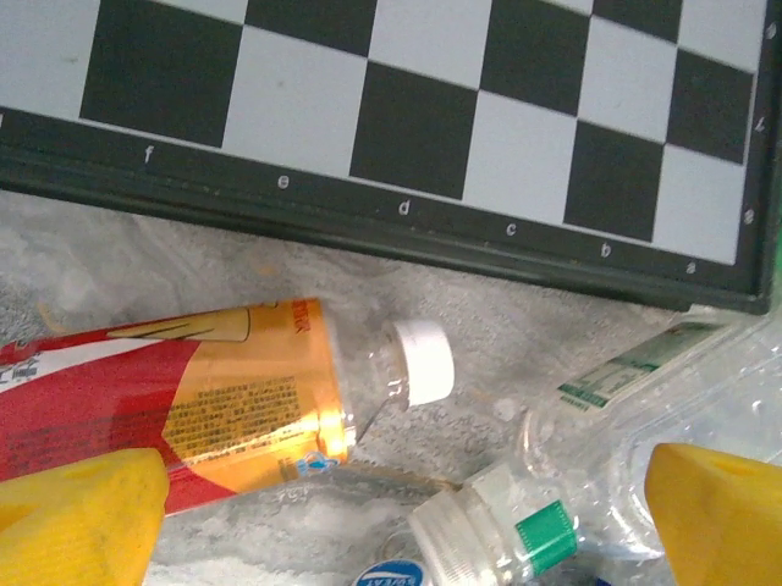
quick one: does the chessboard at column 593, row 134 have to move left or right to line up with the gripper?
left
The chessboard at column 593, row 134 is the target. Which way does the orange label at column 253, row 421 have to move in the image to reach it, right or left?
right
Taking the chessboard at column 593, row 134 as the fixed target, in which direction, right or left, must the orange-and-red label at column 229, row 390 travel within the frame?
right
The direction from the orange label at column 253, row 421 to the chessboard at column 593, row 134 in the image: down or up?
up
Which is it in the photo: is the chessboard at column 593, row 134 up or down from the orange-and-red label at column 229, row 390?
up
